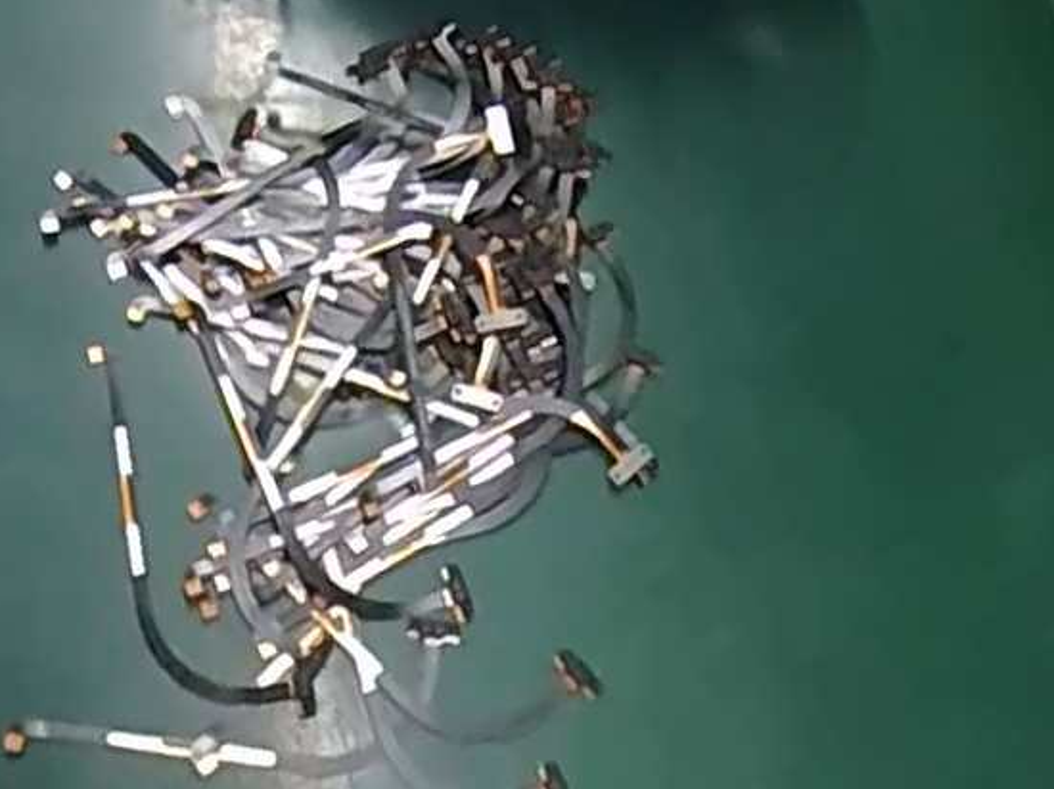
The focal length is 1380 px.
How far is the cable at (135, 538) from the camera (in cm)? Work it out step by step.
Edge pixels: (87, 354), (319, 674)
Physical span ≈ 8.1 cm
Span in pixels = √((319 − 87)² + (674 − 354)²) = 395 px
Distance from the camera = focal length × physical span / span in pixels = 1380 × 8.1 / 395 = 28.3 cm
